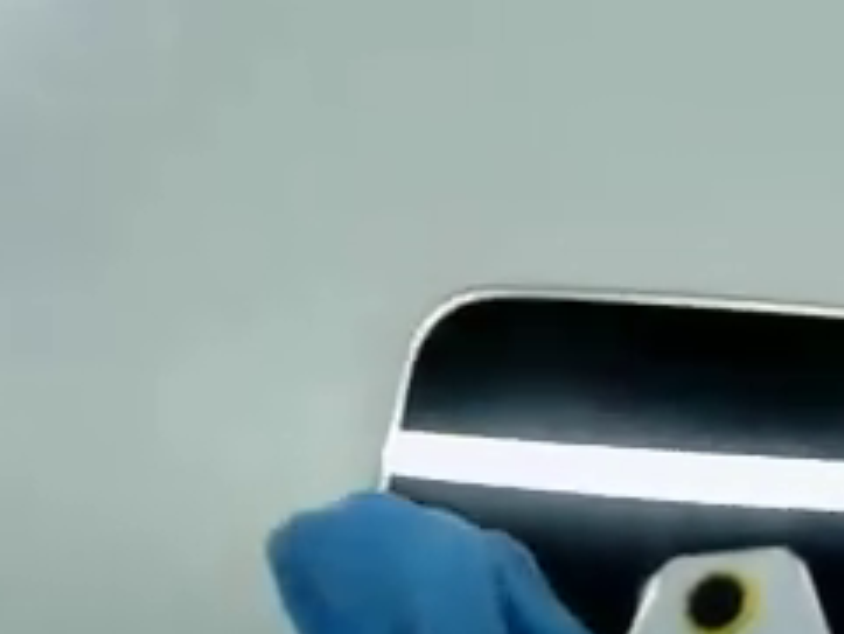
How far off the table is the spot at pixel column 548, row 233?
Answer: roughly 0.0 centimeters
